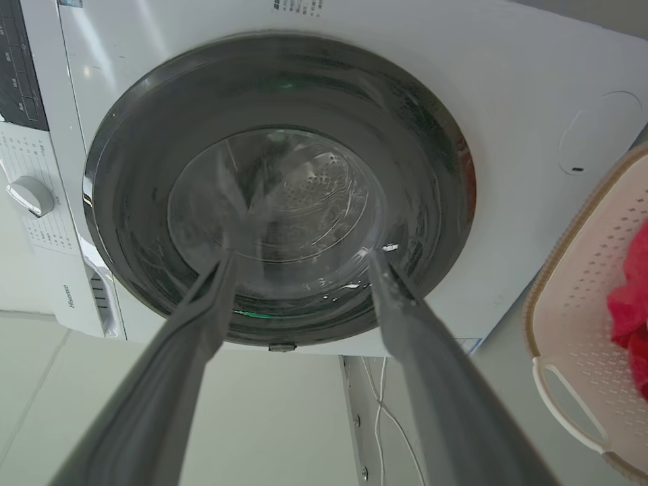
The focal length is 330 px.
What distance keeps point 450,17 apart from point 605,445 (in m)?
0.477

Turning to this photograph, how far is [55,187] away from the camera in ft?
1.339

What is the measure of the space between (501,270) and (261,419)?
3.581ft

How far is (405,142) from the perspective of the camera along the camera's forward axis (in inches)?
14.86

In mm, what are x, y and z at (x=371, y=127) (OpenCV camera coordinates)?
(51, -127, 365)

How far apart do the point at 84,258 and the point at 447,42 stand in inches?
22.20

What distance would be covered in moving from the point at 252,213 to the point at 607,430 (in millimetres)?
509

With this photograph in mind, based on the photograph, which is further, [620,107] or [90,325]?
[90,325]

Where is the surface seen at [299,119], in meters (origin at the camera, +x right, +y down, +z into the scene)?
(-0.027, -0.134, 0.356)

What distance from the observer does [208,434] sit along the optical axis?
1.193 meters

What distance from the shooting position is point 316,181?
490 mm

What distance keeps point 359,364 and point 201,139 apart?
140.6 cm

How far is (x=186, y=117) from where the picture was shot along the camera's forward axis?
0.325 metres

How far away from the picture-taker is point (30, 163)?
38.8 cm

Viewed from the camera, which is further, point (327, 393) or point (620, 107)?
point (327, 393)

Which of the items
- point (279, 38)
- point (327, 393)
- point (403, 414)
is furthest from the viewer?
point (327, 393)

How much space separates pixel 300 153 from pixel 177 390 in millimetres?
416

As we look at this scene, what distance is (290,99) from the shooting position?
0.332 m

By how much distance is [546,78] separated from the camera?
15.74 inches

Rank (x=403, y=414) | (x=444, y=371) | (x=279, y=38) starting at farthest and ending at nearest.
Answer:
(x=403, y=414) → (x=279, y=38) → (x=444, y=371)

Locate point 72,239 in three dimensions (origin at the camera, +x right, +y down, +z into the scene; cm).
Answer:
(-37.0, -0.5, 45.5)

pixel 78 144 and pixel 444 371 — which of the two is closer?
pixel 444 371

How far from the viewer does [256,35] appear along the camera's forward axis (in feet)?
0.915
